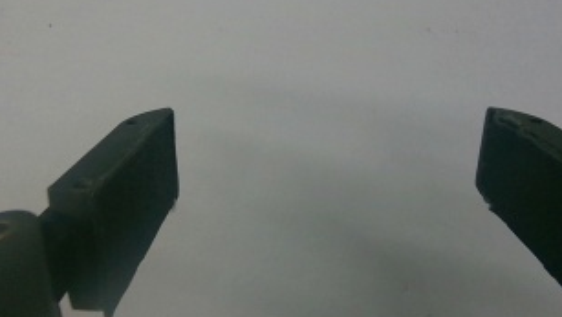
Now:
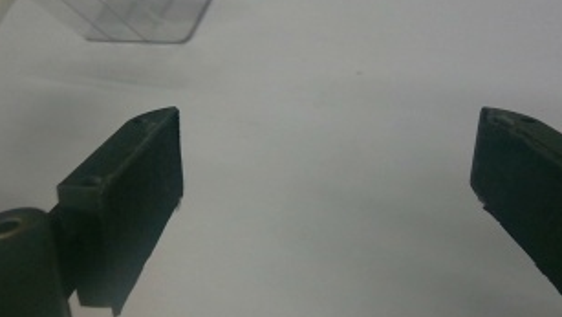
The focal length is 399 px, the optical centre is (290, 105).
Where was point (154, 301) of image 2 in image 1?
out of view
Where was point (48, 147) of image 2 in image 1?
out of view
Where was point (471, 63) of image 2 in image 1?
[153, 28]
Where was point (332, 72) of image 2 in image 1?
[29, 27]
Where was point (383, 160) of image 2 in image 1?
[47, 112]
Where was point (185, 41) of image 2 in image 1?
out of view
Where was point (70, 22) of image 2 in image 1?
out of view
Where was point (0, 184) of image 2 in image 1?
out of view
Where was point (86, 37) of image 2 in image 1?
out of view
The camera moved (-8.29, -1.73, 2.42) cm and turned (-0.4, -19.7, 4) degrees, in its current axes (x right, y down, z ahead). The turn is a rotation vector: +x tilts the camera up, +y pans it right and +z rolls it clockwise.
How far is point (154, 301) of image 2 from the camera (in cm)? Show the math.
Match in image 1: out of view, so can't triangulate
Depth by eye ≈ 18.7 cm
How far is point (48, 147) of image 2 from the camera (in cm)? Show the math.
Match in image 1: out of view, so can't triangulate
Depth by eye ≈ 28.5 cm
